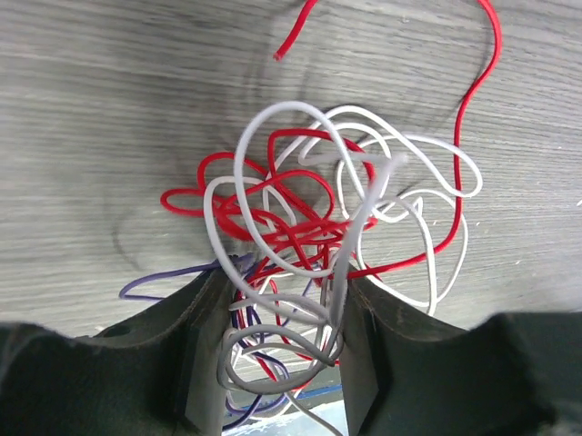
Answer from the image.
Q: Given the surface at x=290, y=230 and the surface at x=89, y=143, return the one farther from the camera. Reply in plain English.
A: That would be the surface at x=290, y=230.
Q: Distance of the surface at x=140, y=17 from camera < 30 mm?
A: No.
Q: Tell me if the surface at x=478, y=263 is farther away than the surface at x=59, y=241.
A: Yes.
Q: Between the surface at x=526, y=245 and the surface at x=89, y=143, what's the distance? Answer in millimeters. Reply in plain English.
A: 267 mm or so.
Q: How far does the camera sit from the surface at x=526, y=245? Answer in millimeters. Reply in plain English.
A: Somewhere near 246 mm.
Q: Depth of the surface at x=205, y=250 from the viewer? Answer in millimeters. Reply in plain English.
A: 145 mm, roughly.
